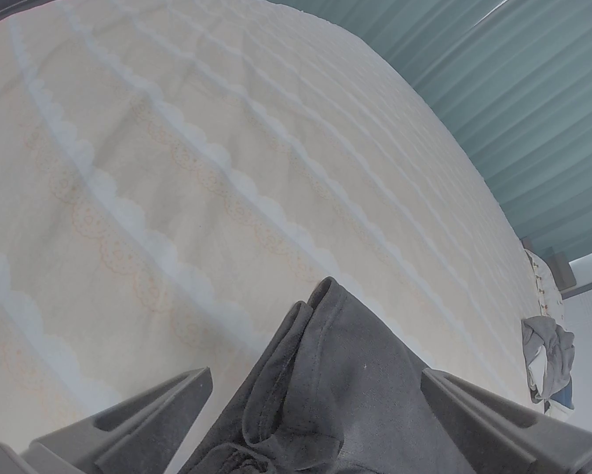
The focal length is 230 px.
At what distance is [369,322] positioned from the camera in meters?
0.16

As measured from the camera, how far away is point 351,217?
8.43 inches

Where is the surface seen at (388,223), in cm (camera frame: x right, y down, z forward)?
(10.3, -1.7, 24.4)

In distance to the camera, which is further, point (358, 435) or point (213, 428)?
point (358, 435)

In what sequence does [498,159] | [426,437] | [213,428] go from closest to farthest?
[213,428]
[426,437]
[498,159]

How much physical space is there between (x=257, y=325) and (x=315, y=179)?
0.14 metres

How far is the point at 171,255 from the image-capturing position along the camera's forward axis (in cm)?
12.2

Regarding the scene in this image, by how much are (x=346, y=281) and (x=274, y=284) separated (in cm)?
6.2

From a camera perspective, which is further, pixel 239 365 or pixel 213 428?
pixel 239 365

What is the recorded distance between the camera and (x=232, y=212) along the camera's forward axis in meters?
0.15

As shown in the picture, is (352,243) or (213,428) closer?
(213,428)

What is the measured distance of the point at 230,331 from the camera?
11.8 cm

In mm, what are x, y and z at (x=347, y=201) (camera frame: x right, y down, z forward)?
(50, -36, 222)

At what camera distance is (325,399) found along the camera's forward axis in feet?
0.36

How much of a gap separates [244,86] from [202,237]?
188mm

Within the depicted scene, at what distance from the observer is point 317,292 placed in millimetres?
153

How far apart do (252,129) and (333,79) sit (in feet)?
0.89

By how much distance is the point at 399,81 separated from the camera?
79.0 cm

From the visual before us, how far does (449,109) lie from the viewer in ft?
3.45

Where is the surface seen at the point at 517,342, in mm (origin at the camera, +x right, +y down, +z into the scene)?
(525, 235, 358)

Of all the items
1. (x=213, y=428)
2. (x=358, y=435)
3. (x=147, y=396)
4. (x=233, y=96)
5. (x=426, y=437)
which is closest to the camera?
(x=147, y=396)

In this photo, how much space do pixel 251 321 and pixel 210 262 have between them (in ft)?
0.14

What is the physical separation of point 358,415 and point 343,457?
0.095ft
